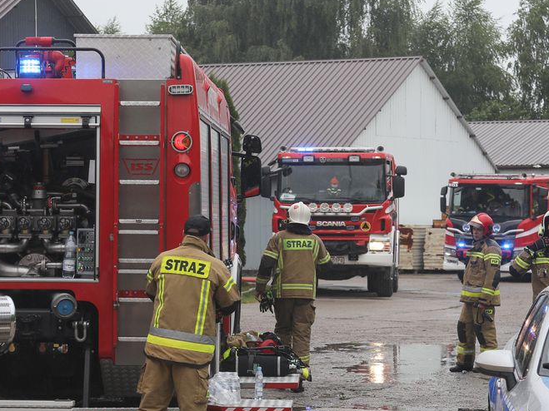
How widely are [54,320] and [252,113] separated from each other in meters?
35.3

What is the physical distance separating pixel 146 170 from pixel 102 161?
316 mm

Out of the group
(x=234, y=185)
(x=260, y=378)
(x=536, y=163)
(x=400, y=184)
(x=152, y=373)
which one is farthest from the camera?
(x=536, y=163)

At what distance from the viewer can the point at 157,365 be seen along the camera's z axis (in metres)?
8.41

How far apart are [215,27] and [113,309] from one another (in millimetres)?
49146

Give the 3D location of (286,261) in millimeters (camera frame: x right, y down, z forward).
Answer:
(119, 576, 13132)

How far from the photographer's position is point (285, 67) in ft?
153

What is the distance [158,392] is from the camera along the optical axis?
839 centimetres

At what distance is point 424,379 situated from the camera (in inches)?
557

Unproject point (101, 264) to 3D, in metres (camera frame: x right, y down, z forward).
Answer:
(-1.22, 0.42, 9.05)

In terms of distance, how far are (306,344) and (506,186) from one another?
766 inches

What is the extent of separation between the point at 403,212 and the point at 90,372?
33138 mm

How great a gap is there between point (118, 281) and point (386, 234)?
17184 millimetres

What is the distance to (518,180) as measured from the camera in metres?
31.9

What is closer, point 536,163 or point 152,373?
point 152,373

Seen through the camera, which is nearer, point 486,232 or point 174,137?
point 174,137

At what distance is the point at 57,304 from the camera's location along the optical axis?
8935 mm

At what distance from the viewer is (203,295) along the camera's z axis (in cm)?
846

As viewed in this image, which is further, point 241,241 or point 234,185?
point 241,241

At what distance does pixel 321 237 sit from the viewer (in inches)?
1007

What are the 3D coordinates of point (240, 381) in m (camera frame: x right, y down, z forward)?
(-0.29, 1.49, 10.79)

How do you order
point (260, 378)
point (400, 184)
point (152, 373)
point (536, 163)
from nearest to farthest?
point (152, 373) → point (260, 378) → point (400, 184) → point (536, 163)

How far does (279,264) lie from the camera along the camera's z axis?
1314 centimetres
